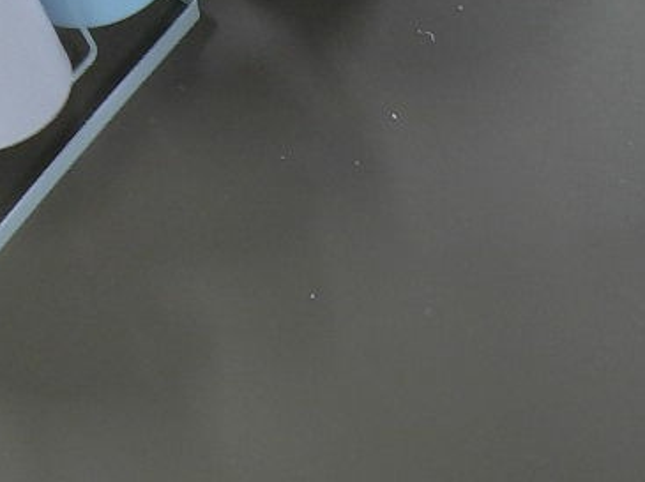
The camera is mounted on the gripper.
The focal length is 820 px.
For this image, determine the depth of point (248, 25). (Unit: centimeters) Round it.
around 47 cm
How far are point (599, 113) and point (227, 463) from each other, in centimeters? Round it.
around 28 cm
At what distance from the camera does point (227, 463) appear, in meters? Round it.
around 0.39 m
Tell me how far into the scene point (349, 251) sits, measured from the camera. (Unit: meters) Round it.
around 0.43 m
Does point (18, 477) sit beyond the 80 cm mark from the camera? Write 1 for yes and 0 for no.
0
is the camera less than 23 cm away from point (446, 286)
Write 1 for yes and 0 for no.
0
